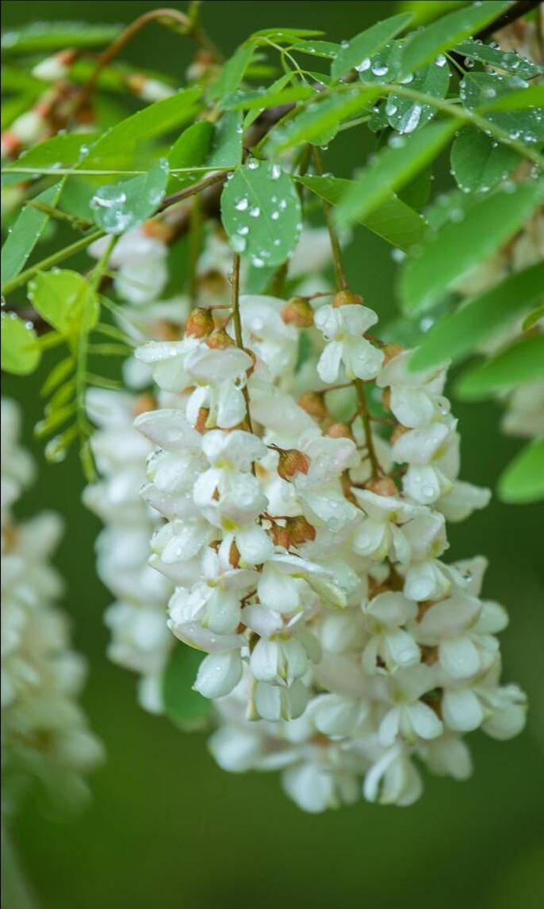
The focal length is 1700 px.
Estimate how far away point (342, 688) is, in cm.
44.6
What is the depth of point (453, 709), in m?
0.44
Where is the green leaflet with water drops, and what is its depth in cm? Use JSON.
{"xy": [381, 216], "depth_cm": 38.9}
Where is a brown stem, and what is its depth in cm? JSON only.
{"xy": [239, 323], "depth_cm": 38.2}
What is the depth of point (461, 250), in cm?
34.2
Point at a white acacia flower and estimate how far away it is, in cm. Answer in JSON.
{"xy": [389, 632], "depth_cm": 42.7}
